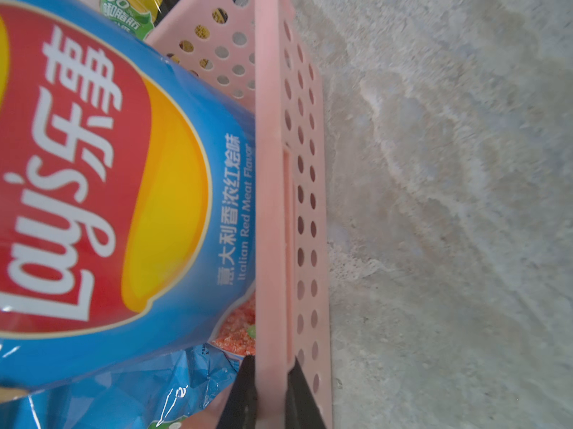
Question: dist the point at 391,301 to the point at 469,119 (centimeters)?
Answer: about 9.4 cm

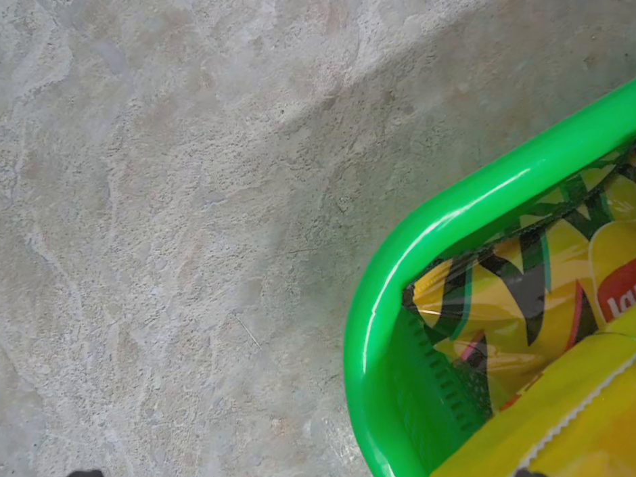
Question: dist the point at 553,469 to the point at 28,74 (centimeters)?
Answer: about 28.1 cm

